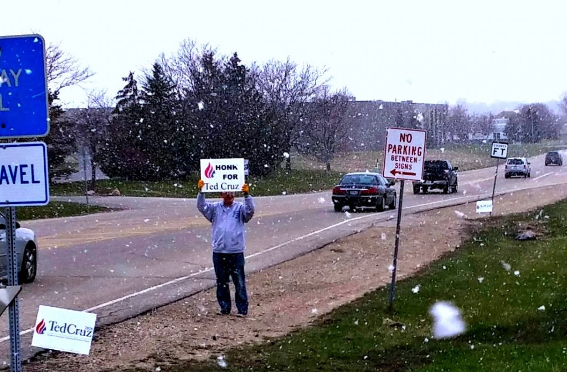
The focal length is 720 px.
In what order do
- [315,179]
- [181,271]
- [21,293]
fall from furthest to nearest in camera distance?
[315,179] > [181,271] > [21,293]

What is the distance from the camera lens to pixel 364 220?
79.3ft

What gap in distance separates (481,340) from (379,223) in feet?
49.3

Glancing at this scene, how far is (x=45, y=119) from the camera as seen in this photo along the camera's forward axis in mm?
4691

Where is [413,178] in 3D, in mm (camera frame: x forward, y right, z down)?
(9867, 1799, -107)

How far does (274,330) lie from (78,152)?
35235 mm

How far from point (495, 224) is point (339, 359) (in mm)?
15477

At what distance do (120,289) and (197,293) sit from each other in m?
1.29

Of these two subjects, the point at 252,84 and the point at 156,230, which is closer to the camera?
the point at 156,230

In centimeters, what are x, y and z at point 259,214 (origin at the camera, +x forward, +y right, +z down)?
(2827, -95, 112)

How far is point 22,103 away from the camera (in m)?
4.68

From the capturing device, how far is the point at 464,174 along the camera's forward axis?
65375mm

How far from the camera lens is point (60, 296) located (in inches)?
428

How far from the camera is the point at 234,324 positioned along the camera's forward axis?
9.02m

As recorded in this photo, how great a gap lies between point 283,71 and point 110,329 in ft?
196

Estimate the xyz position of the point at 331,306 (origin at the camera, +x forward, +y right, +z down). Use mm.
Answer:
(10156, 688, 1714)

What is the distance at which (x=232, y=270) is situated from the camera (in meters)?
9.66

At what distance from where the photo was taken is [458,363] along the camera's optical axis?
679 cm

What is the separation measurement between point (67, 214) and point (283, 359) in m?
26.5

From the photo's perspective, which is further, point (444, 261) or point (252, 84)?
point (252, 84)

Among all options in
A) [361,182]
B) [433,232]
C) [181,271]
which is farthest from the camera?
[361,182]

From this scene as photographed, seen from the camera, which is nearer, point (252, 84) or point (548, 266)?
point (548, 266)

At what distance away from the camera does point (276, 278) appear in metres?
12.8
